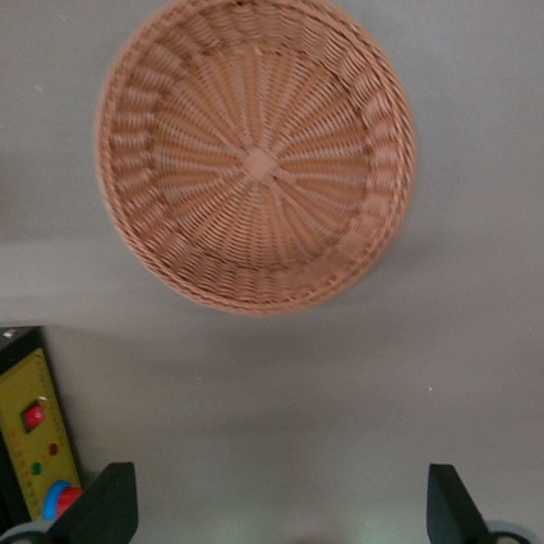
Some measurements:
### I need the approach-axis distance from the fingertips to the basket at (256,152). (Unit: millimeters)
364 millimetres

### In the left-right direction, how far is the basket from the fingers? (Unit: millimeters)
53 millimetres to the left

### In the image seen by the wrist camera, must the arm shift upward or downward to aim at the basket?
up

